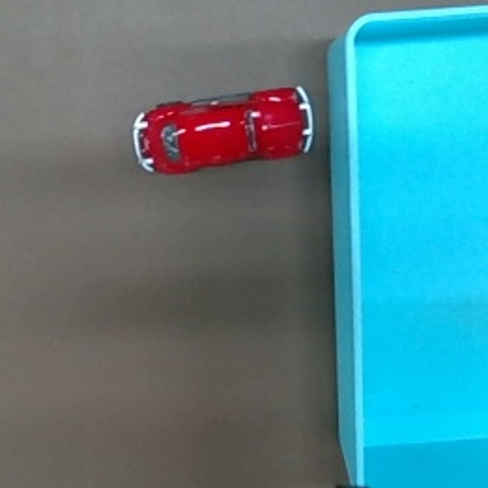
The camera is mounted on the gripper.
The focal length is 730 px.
Before I do anything, I need to know how wide the toy @ (x=225, y=129) is. I need it in metres. Answer in JSON.
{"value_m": 0.042}
how long is the toy @ (x=225, y=129) actually, not in the image
I need it in metres. Answer in JSON.
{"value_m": 0.116}
Work out how far the toy @ (x=225, y=129) is from the camera's viewpoint. I need it in metres. Answer in JSON.
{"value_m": 0.454}
